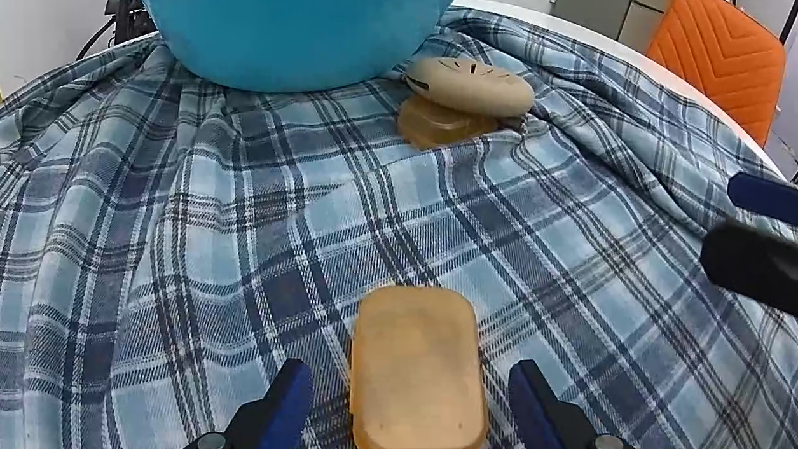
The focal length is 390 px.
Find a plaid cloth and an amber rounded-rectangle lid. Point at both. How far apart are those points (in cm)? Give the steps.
Plaid cloth: pixel (157, 249), depth ≈ 12.9 cm
Amber rounded-rectangle lid: pixel (416, 374), depth ≈ 11.3 cm
Gap across the image ≈ 10.7 cm
Depth gap = 12.9 - 11.3 = 1.6 cm
Distance = √(gap across the image² + depth gap²) = √(10.7² + 1.6²) = 10.8 cm
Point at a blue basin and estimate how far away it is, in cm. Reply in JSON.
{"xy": [297, 1], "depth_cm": 15.2}
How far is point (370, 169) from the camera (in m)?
0.20
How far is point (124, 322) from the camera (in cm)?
11.6
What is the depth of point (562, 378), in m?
0.14
